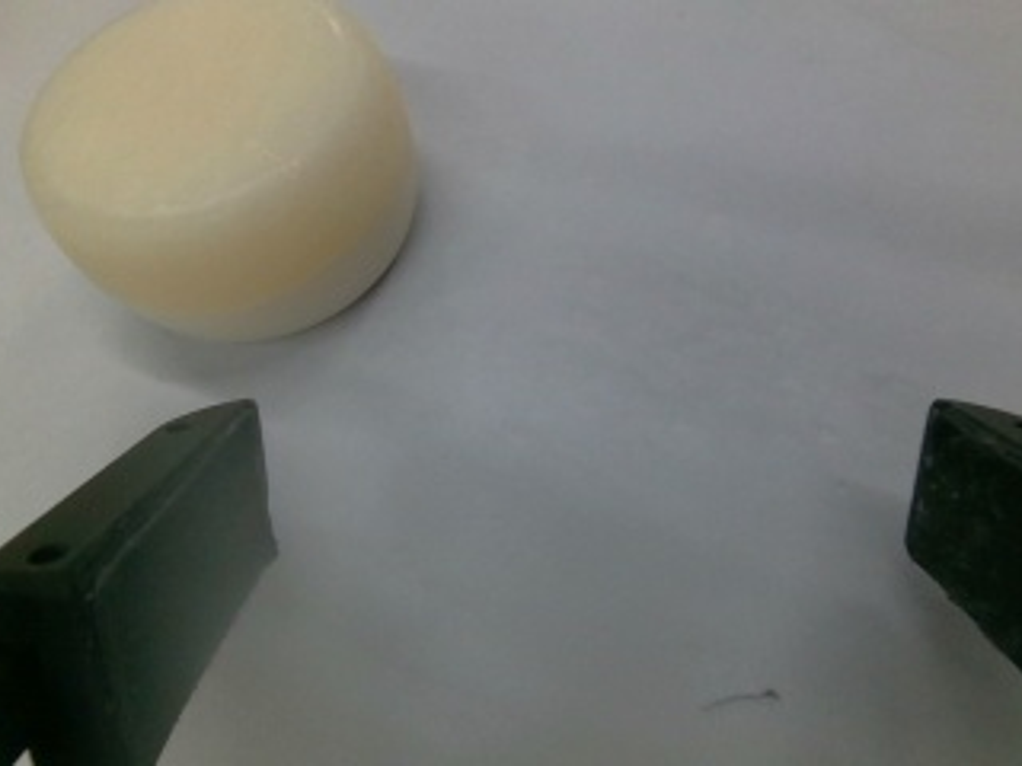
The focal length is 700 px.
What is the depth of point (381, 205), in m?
0.12
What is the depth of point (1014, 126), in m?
0.14
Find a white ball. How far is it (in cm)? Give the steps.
Location: (221, 154)
Edges: (23, 169), (413, 169)
Apparent size = 413 - 23 = 390 px
Real size ~ 6.5 cm
Depth = focal length * real size / apparent size = 700 * 6.5 / 390 = 11.7 cm
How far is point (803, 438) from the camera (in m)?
0.12
